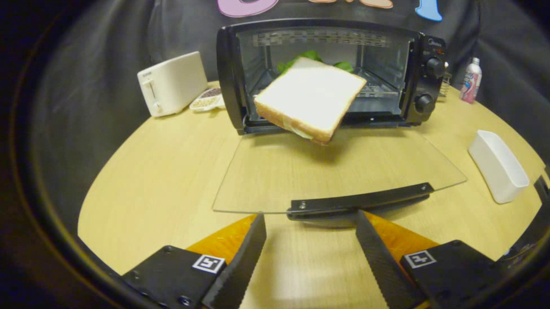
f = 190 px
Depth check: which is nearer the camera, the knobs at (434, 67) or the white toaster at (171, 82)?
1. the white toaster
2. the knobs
2.
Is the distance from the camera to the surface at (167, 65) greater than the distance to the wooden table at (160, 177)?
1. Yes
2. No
1.
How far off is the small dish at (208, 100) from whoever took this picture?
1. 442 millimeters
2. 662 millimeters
1.
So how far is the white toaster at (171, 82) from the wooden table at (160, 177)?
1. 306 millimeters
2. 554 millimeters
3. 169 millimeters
1.
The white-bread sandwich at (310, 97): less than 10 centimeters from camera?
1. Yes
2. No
2.
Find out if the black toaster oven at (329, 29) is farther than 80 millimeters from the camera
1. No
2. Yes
2.
